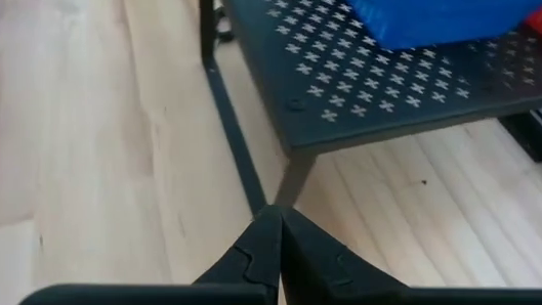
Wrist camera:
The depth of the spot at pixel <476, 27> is 19.3 centimeters.
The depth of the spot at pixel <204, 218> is 26.2 centimeters.
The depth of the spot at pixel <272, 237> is 7.9 centimeters.
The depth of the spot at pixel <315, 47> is 18.5 centimeters.
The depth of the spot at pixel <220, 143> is 30.4 centimeters.
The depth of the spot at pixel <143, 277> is 22.9 centimeters.
